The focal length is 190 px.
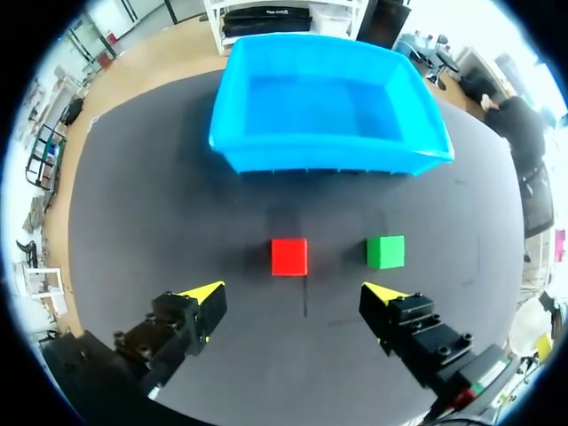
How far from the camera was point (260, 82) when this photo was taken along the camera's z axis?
19.8 centimetres

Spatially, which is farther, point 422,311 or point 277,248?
point 277,248

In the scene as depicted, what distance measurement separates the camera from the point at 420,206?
0.632 feet

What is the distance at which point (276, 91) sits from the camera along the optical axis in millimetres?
199

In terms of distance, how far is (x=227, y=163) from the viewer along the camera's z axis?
0.628 feet

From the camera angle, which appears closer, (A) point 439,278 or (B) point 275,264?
(B) point 275,264

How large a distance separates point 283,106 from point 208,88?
12.8 centimetres

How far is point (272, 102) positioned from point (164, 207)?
181 mm

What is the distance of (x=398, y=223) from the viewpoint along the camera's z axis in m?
0.188

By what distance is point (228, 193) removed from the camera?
18.7 cm

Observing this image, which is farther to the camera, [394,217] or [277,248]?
[394,217]

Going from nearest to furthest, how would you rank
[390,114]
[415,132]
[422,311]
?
1. [422,311]
2. [415,132]
3. [390,114]

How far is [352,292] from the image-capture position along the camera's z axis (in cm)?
17.7

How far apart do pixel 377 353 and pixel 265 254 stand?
0.186 metres

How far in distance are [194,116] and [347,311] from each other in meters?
0.304

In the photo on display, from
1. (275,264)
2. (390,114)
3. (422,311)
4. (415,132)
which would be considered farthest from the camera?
(390,114)

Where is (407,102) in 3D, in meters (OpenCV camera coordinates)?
(0.151, -0.151, 0.176)

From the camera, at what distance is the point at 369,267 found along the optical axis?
0.181m

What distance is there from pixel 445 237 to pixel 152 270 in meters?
0.376

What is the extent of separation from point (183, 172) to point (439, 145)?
11.36 inches

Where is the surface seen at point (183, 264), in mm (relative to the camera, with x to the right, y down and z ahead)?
(-120, 52, 175)

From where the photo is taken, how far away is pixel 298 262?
0.151 m

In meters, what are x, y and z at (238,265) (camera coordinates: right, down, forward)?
(-0.054, 0.049, 0.178)
